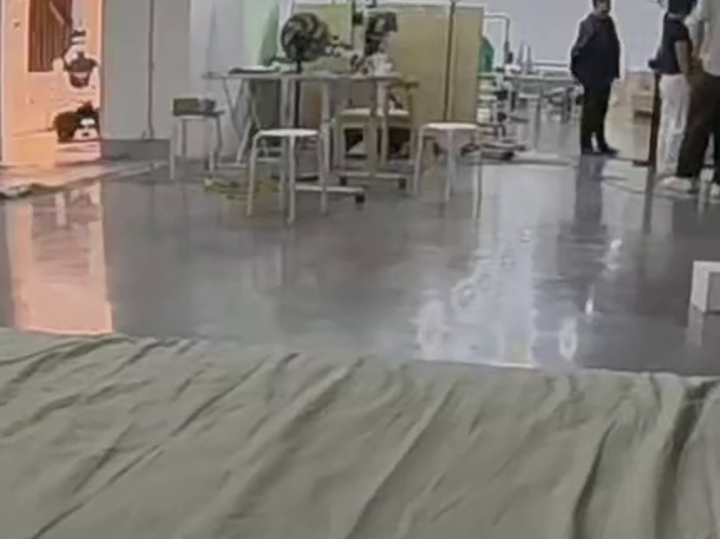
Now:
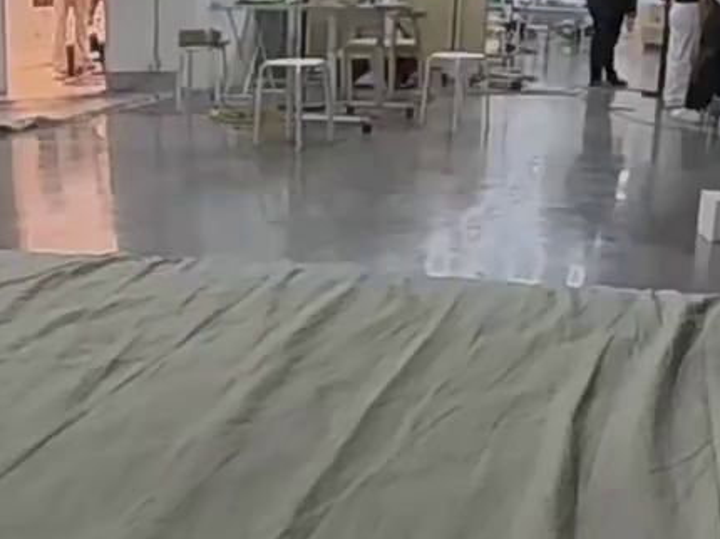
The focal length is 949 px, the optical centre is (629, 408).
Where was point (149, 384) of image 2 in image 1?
[146, 474]
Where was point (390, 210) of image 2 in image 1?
[384, 281]
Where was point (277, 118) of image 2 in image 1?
[270, 187]
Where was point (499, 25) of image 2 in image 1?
[491, 95]
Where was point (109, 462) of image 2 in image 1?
out of view
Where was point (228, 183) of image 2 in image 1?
[222, 253]
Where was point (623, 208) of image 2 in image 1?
[616, 278]
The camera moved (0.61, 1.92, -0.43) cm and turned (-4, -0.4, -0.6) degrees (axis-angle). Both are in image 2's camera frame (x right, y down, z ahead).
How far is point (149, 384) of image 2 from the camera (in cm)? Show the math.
In image 1: (146, 474)
Lens distortion: too large to triangulate
Depth ≈ 69.3 cm
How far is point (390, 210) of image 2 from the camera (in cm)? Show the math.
In image 1: (384, 281)
Lens distortion: too large to triangulate
Depth ≈ 363.7 cm
